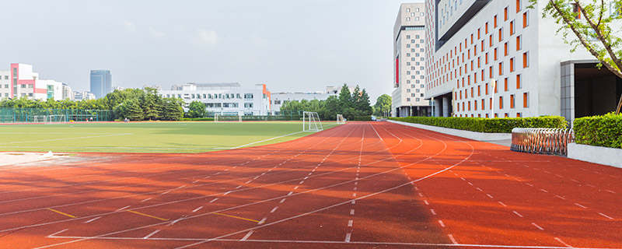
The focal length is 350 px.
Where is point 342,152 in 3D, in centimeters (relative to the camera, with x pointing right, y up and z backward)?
(153, -134, -1678)

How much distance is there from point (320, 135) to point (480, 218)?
81.6ft

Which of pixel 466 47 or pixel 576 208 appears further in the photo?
pixel 466 47

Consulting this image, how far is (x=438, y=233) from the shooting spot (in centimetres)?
502

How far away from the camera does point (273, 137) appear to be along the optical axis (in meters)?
27.6

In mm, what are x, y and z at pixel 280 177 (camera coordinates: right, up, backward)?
(-860, -1491, -9672)

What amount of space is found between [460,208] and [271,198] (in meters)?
3.67

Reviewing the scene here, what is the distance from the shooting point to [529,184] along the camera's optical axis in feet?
28.5

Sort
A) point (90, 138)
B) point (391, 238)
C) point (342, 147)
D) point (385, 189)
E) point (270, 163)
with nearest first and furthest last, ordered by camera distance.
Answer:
point (391, 238) < point (385, 189) < point (270, 163) < point (342, 147) < point (90, 138)

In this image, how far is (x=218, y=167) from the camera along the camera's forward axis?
37.8ft

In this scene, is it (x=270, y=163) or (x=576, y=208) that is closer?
(x=576, y=208)

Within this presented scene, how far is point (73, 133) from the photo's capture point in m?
33.0

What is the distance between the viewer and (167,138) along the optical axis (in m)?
25.7

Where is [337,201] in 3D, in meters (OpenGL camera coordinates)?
(0.52, -1.55, -6.91)

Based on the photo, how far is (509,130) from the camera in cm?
2372

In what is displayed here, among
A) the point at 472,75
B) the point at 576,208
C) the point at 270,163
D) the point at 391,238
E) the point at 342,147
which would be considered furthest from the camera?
the point at 472,75

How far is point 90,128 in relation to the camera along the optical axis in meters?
47.5

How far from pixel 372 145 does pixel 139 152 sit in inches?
498

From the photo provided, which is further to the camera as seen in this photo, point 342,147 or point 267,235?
point 342,147

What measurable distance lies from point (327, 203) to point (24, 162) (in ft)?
40.7

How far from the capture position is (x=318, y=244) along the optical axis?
15.0 ft

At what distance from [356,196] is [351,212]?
51.4 inches

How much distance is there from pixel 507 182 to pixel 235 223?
23.7ft
